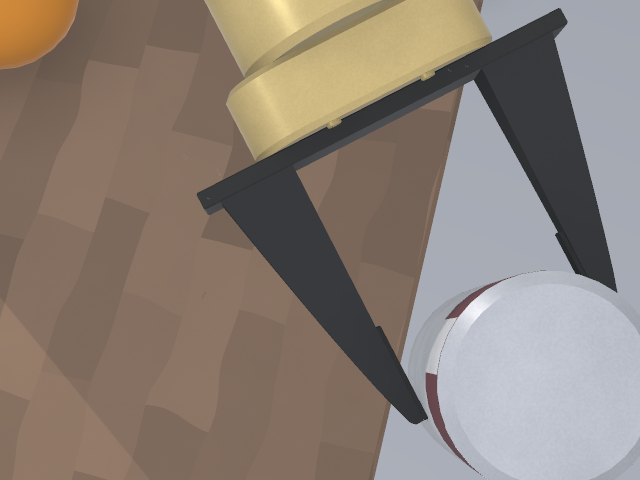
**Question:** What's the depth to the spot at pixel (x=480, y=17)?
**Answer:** ~19.0 inches

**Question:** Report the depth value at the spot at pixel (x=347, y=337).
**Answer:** ~18.8 inches

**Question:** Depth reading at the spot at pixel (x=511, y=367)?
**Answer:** ~16.6 inches

